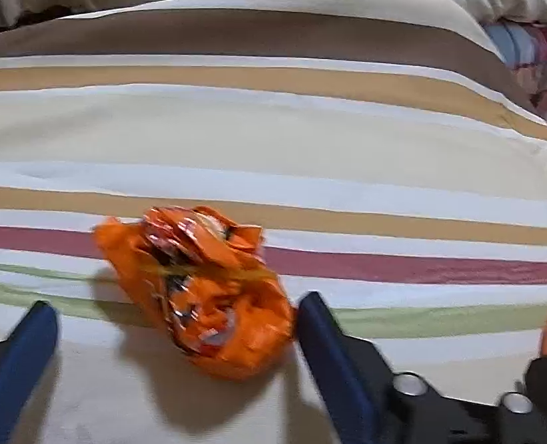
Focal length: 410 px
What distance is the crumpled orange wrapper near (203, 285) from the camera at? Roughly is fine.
Around 10 cm.
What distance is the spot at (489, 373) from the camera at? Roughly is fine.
Around 13 cm.
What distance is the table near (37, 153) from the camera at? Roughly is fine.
Around 16 cm.
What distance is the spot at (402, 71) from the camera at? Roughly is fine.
Around 22 cm.
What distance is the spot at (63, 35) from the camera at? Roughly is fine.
Around 20 cm.
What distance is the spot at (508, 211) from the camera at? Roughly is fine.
Around 18 cm.
